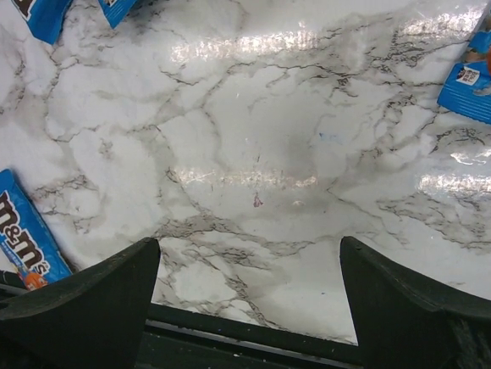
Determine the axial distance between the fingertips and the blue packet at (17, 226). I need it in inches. The blue packet at (17, 226): 3.8 inches.
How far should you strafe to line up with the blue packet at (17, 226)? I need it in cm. It comes to 21.6 centimeters to the left.
